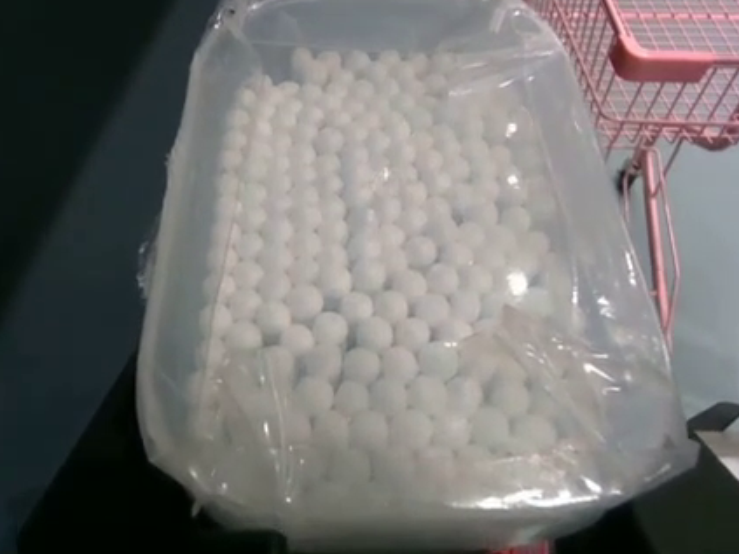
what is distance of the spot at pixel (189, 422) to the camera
Around 2.6 in.
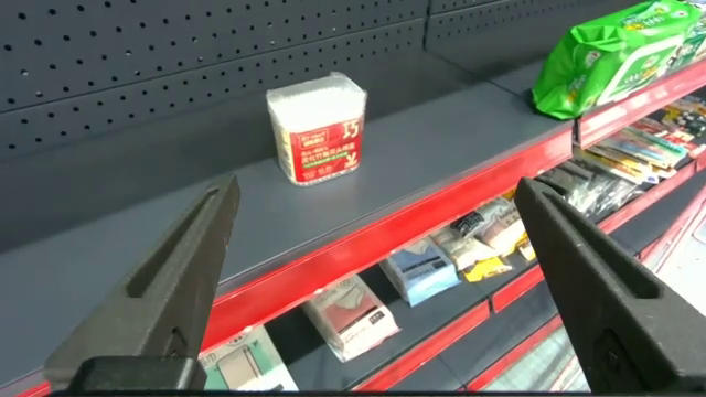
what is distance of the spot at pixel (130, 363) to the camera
Around 2.6 in.
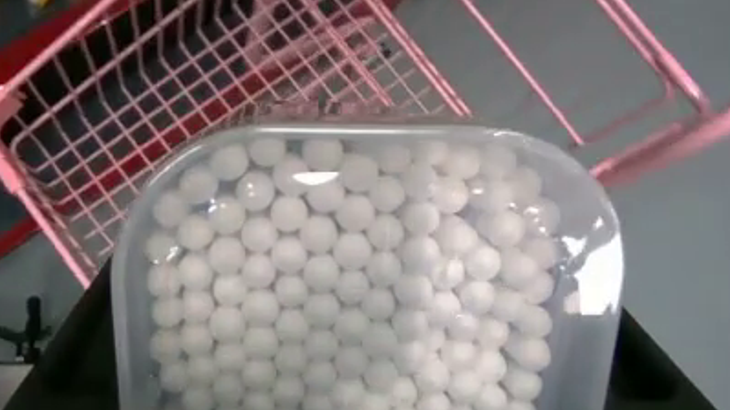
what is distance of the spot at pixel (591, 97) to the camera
Around 55.4 in.
